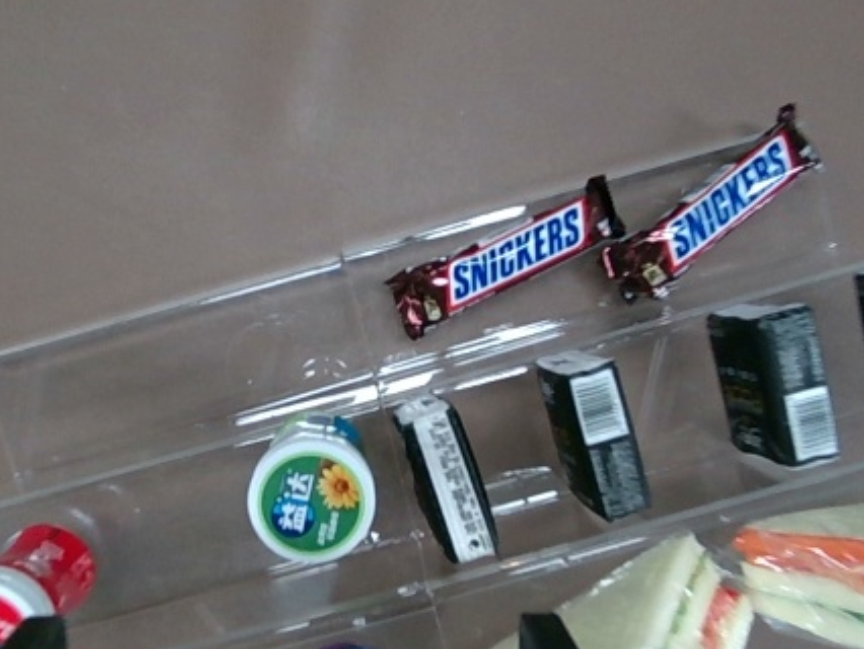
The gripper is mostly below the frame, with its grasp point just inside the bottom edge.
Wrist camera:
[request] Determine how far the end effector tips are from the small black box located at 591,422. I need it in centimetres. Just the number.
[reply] 23.8
